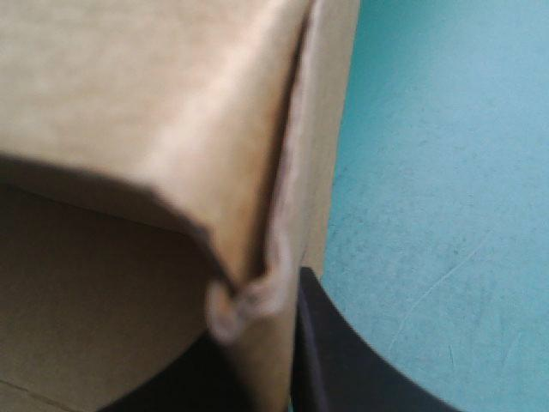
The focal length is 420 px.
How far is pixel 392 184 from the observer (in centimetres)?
26.6

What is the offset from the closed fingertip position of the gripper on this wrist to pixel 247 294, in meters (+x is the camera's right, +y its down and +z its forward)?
(-0.007, -0.007, -0.023)

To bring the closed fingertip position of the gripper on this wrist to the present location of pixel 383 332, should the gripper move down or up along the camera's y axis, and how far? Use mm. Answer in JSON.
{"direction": "down", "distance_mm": 43}

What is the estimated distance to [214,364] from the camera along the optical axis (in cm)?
7.2

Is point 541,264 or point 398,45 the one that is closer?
point 541,264

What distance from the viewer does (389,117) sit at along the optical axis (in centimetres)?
29.5

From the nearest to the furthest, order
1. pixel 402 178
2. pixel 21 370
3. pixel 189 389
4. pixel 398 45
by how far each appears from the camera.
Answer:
pixel 189 389
pixel 21 370
pixel 402 178
pixel 398 45

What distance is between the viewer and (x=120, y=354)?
21.1 centimetres

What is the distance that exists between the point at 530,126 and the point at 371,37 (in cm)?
13.4

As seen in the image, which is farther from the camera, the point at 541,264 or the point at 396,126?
the point at 396,126

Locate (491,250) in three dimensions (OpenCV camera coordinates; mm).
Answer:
(122, 36, 238)

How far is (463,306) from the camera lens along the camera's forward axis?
22.2cm

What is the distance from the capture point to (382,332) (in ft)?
0.715

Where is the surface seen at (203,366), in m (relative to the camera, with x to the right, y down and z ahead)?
(-0.012, 0.030, 0.071)

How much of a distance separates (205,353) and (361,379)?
0.027 m

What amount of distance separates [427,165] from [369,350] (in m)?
0.213

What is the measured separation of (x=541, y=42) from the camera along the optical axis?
1.061 ft

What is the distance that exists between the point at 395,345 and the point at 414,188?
9.6 cm

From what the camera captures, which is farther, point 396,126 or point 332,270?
point 396,126

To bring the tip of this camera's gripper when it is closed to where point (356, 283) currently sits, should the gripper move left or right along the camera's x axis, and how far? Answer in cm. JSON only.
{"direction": "right", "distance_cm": 4.4}

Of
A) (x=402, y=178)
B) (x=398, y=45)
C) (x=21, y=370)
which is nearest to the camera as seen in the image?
(x=21, y=370)

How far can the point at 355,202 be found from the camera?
260 mm

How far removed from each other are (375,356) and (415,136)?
231 millimetres

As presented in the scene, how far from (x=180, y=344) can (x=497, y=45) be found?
1.004 feet

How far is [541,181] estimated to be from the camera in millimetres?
260

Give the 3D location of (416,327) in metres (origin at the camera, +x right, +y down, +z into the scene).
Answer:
(0.073, 0.072, 0.218)

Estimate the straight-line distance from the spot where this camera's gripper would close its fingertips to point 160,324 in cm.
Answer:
11.7
